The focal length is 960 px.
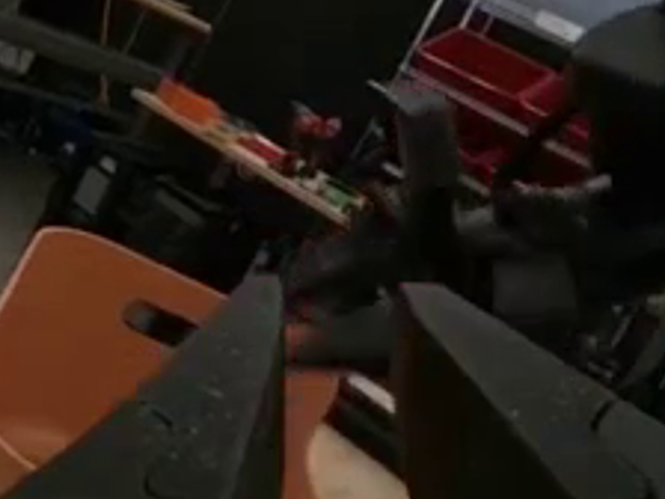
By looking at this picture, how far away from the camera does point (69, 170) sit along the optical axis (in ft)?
11.283

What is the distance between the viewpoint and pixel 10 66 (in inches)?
151.47

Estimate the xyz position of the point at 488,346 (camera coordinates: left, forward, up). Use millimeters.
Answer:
(-13, 87, -8)

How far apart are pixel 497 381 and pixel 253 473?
2.2cm

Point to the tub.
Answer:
(72, 372)

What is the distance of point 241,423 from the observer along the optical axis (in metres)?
0.071

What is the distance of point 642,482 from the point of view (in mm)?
65

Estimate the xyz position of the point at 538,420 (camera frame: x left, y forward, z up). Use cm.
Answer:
(-1.5, 7.4, -1.2)

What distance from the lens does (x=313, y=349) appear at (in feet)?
1.386

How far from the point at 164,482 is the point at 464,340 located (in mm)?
35

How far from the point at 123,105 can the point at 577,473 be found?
3.978 m

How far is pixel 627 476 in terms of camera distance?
6.6cm

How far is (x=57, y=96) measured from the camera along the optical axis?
3.863 m

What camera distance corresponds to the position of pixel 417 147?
395mm
